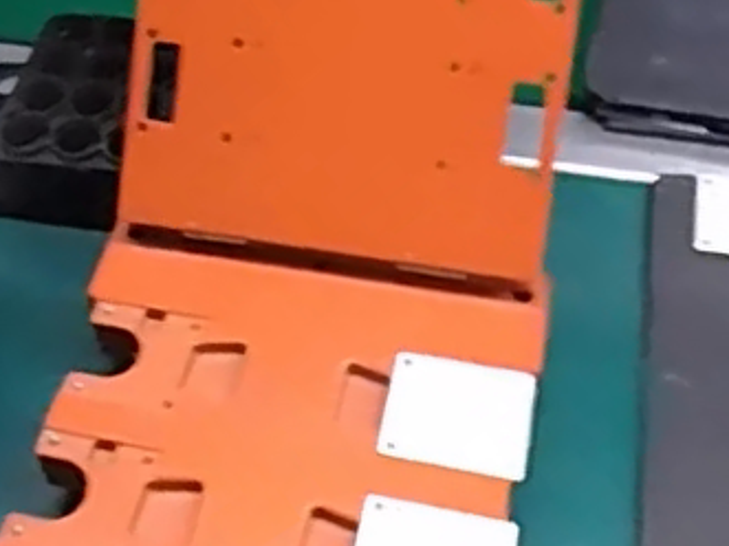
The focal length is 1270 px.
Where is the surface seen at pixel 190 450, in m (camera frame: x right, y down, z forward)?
(-0.061, 0.061, 0.443)

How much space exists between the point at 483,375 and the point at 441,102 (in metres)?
0.099

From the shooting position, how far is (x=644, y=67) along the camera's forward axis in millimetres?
605

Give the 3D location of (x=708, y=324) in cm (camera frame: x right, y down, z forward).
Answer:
(12.7, 1.9, 50.8)

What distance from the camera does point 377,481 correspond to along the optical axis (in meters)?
0.437

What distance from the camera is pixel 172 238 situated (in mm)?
493

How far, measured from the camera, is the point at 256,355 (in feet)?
1.548

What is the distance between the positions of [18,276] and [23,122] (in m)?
0.069

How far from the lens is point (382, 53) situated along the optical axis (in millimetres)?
471

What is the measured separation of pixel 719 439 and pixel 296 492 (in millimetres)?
151

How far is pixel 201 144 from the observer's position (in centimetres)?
48.3

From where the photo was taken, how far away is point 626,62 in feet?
1.982

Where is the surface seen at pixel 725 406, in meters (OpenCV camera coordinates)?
(0.126, 0.046, 0.481)

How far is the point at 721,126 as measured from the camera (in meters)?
0.592

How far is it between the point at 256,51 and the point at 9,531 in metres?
0.197

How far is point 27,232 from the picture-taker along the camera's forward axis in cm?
54.7

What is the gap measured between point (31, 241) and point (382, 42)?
183mm
